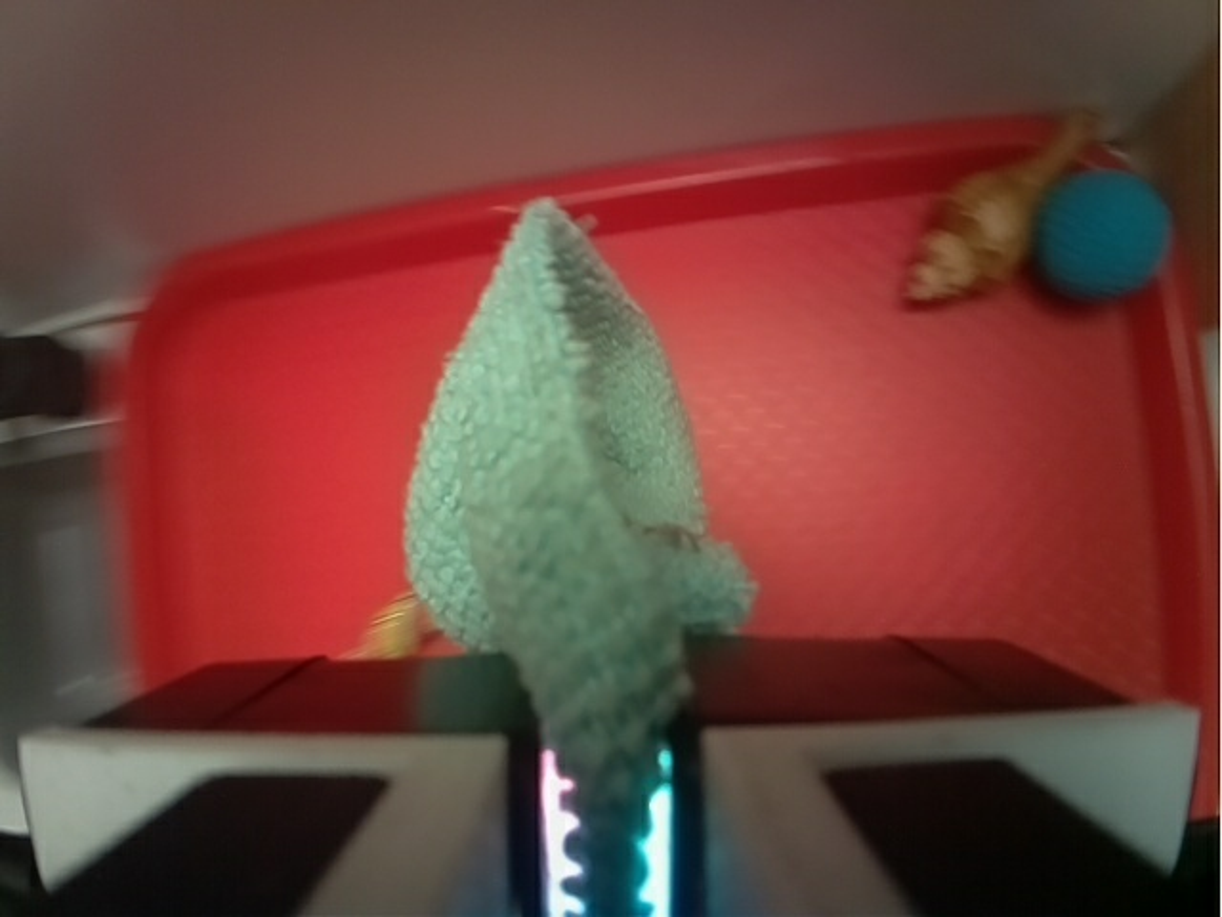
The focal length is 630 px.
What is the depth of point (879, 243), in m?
0.210
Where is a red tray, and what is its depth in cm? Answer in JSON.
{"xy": [986, 467], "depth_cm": 20.3}
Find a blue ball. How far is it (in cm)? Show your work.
Pixel: (1104, 224)
Opposite edges: (1035, 234), (1169, 234)
Apparent size = 1169 - 1035 = 134 px
True size ≈ 3.9 cm
Distance = focal length × true size / apparent size = 630 × 3.9 / 134 = 18.3 cm
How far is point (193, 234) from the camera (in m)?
0.229
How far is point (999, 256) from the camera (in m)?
0.181
